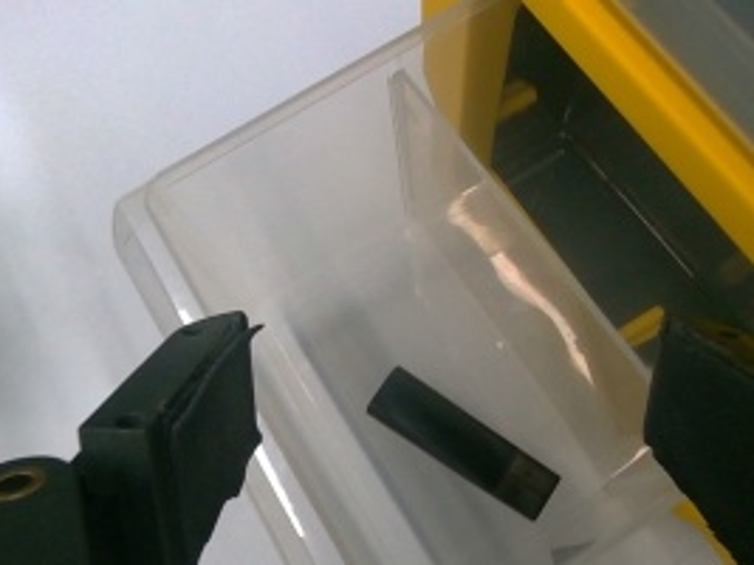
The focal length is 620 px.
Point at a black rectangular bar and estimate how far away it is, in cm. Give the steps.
Location: (410, 408)
Edges: (380, 387), (546, 500)
Apparent span = √((546 - 380)² + (500 - 387)²) = 201 px
True span ≈ 6.0 cm
Depth = focal length · true span / apparent span = 620 · 6.0 / 201 = 18.5 cm
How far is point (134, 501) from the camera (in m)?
0.07
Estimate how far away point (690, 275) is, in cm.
21.7
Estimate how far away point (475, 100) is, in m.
0.19
